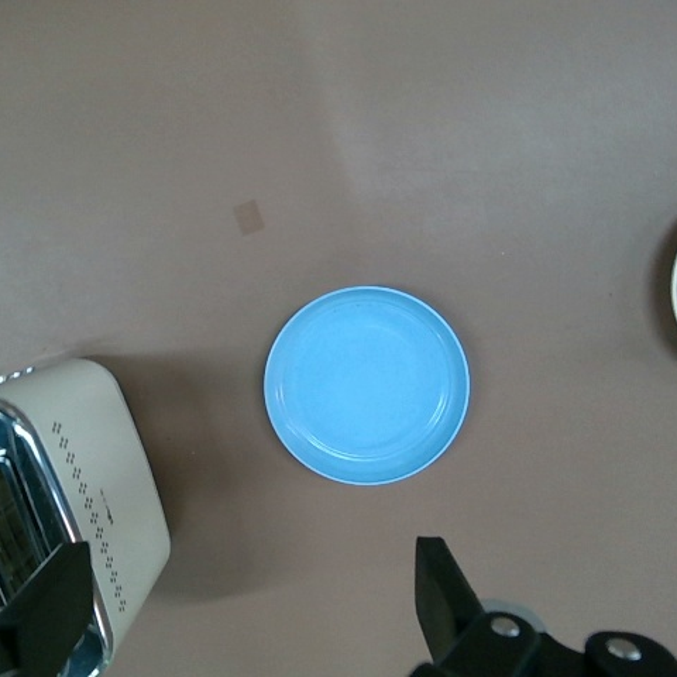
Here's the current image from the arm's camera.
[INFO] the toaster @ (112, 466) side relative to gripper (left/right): left
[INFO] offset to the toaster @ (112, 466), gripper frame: left: 15.3 cm, then down: 7.6 cm, then forward: 32.2 cm
